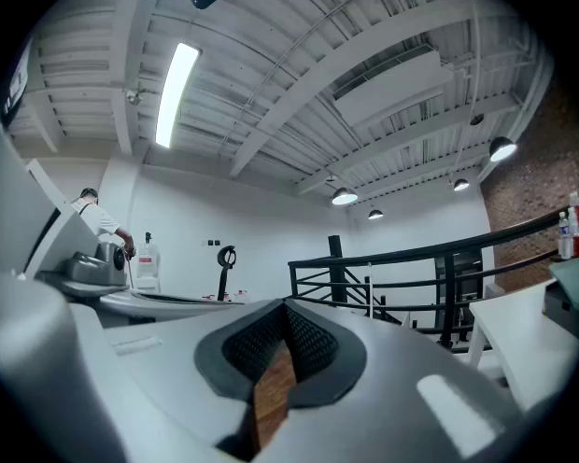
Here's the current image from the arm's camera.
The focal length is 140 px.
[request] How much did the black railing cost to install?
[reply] The photo can't tell us what the railing cost.
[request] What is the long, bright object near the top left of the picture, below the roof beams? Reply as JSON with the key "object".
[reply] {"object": "ceiling light"}
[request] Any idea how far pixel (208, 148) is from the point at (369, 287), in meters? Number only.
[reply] 3.06
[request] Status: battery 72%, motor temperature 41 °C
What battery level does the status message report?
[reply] The battery level is reported as 72%.
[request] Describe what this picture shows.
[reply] A wide-angle view from a gripper's camera shows a white-walled room with a high beamed ceiling, a black railing, a brick wall on the right and a person on the left.
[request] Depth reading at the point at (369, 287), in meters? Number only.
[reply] 0.97
